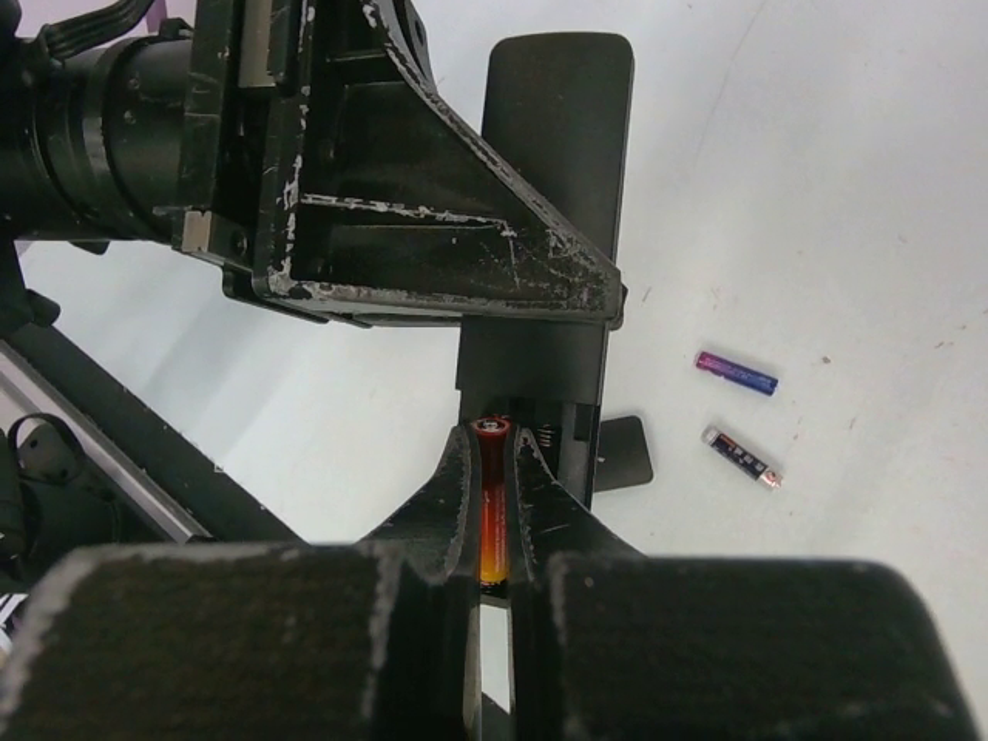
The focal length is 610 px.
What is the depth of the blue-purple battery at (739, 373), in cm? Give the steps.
Actual size ≈ 4.3 cm
Edge pixels: (698, 358), (776, 388)
Size in the image = √((776 - 698)² + (388 - 358)²) = 84 px
Distance from the camera = focal length · actual size / size in the image = 610 · 4.3 / 84 = 31.2 cm
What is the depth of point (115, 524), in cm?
37.1
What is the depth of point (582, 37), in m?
0.151
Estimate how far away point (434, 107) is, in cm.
14.6
